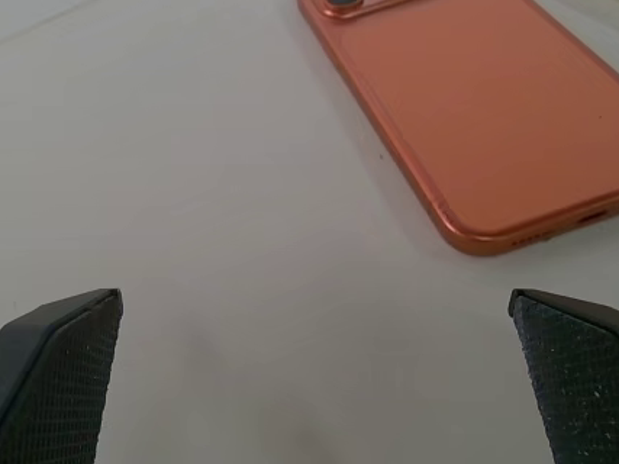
Could you estimate how far pixel (557, 415) is from the camera? Use mm.
Roughly 90 mm
Could you estimate how far pixel (425, 151) is from the camera? Use mm.
Roughly 177 mm
Could you estimate how far pixel (531, 337) is from the camera? Use mm.
Roughly 98 mm
Could you estimate how far pixel (595, 328) is from the camera? Use mm.
Roughly 81 mm
Could you estimate how far pixel (83, 405) is from the camera? Use mm.
Roughly 79 mm
Could you estimate how far pixel (63, 413) is from the camera? Use mm.
Roughly 71 mm
Estimate the camera's range to pixel (36, 409). Use mm.
Roughly 63 mm
